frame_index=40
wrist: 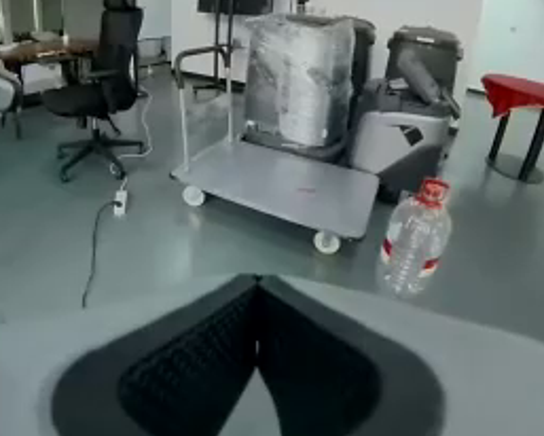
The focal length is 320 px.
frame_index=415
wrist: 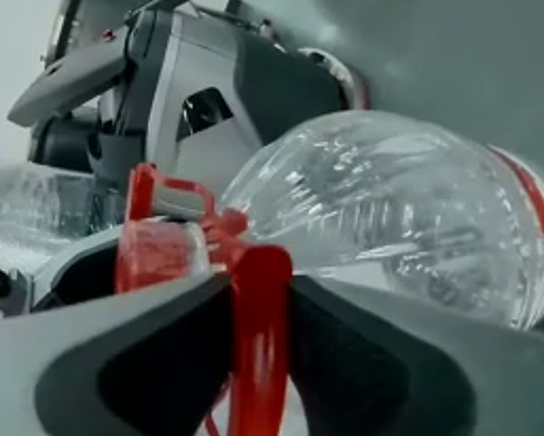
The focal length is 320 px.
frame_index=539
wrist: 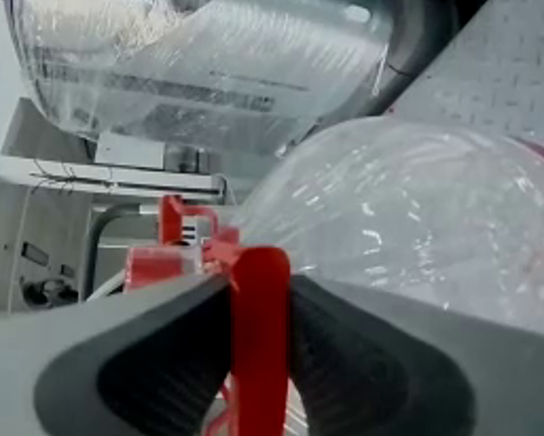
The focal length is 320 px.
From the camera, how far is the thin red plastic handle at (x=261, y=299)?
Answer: 0.1 metres
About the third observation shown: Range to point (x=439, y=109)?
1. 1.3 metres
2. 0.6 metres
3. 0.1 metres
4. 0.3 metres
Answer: 2
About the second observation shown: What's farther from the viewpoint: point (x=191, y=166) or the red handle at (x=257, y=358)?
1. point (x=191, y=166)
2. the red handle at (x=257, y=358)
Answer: 1
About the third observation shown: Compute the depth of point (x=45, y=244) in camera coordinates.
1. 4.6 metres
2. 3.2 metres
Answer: 1
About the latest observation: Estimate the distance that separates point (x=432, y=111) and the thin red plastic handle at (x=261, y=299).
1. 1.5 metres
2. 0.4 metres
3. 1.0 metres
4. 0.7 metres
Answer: 4
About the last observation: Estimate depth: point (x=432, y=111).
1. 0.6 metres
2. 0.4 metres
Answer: 1
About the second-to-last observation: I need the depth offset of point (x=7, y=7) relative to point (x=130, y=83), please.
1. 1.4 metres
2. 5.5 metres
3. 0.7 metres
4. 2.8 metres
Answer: 3
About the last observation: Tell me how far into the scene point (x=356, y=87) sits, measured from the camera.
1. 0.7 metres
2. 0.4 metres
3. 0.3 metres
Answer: 1
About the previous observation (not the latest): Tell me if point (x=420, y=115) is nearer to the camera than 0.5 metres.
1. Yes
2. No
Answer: 2
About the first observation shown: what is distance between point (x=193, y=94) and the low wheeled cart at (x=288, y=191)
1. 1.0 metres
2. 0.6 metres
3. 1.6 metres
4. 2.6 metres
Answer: 4
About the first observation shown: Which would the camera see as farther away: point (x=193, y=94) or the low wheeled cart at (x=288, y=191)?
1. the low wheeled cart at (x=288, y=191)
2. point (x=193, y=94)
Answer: 2
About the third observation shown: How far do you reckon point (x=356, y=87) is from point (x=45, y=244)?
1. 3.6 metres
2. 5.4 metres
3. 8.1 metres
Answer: 2
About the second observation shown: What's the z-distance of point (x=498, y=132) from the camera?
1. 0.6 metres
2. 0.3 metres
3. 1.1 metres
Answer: 1
